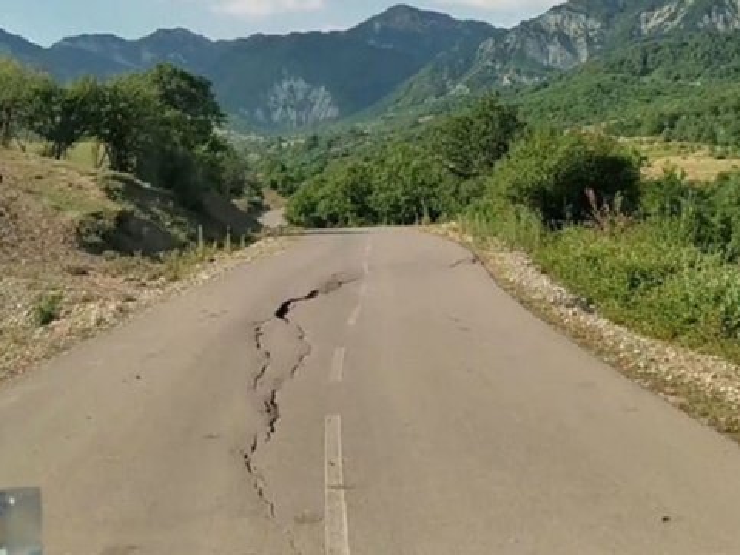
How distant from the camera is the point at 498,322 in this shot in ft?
52.9

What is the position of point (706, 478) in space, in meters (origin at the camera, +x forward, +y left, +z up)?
(7.17, -2.34, -1.40)

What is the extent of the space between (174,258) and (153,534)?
23669 millimetres

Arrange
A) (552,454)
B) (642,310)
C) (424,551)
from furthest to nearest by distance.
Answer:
(642,310) > (552,454) > (424,551)

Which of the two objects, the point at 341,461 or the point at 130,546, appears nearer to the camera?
the point at 130,546

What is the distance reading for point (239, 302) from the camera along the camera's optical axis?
1954cm

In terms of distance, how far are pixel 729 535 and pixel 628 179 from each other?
31688 mm

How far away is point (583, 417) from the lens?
30.7 ft

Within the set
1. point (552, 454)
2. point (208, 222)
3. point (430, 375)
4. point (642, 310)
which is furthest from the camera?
point (208, 222)

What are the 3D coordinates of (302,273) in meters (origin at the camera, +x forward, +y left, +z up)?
(25.65, 1.63, 0.09)

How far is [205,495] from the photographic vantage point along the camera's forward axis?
284 inches

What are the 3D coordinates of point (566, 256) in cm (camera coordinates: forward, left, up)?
(2300, -434, 46)

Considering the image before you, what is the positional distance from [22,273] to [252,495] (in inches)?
640

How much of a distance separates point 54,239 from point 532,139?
763 inches

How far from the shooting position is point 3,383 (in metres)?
12.4

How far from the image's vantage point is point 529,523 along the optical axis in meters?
6.33

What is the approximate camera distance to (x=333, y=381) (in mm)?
11663

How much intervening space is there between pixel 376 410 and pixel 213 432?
5.37 ft

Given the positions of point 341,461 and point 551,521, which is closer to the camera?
point 551,521

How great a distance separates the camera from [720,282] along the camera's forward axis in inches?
560

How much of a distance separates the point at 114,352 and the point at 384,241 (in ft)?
88.3

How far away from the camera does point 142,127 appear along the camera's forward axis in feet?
157

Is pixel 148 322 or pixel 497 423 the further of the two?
pixel 148 322
